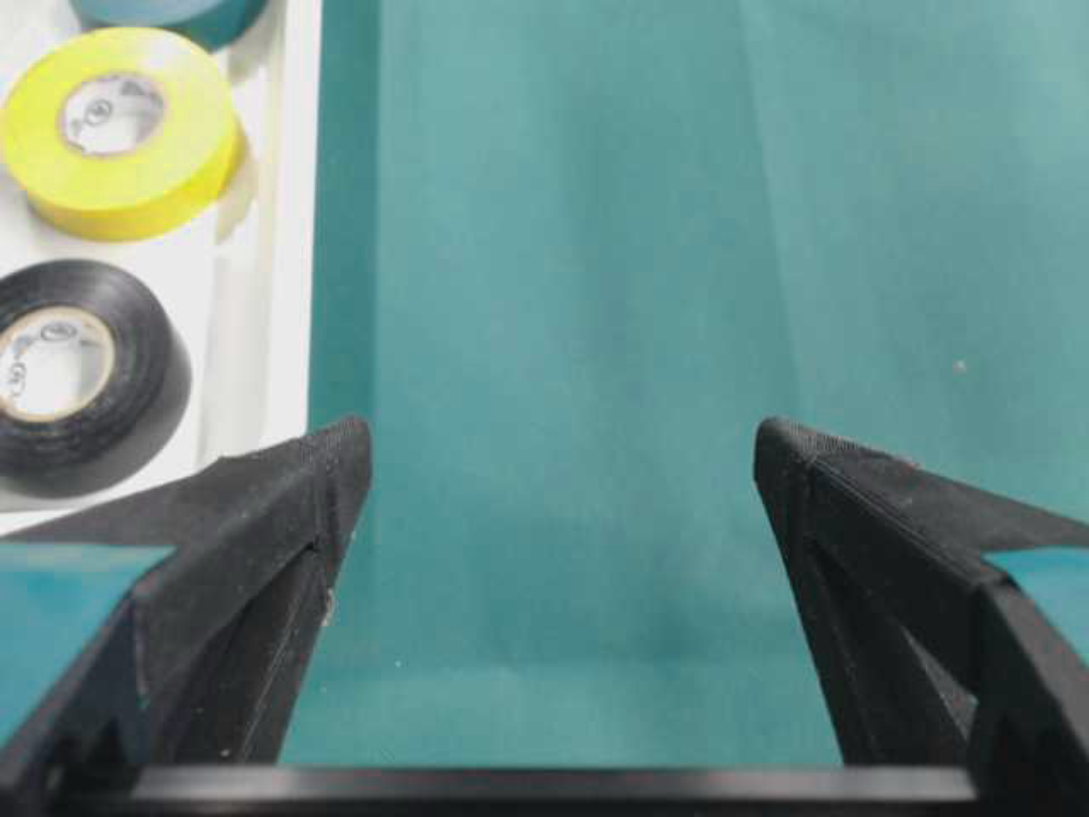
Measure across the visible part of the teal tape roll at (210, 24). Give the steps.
True span: about 5.4 cm
Edges: (87, 24), (249, 24)
Span in pixels = 249 - 87 = 162 px
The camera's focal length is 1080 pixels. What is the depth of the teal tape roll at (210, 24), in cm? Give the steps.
Depth = focal length * true span / span in pixels = 1080 * 5.4 / 162 = 36.0 cm
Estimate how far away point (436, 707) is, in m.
0.290
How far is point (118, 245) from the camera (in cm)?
35.2
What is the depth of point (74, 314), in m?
0.321
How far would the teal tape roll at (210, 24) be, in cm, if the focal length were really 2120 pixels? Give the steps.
Depth = focal length * true span / span in pixels = 2120 * 5.4 / 162 = 70.7 cm
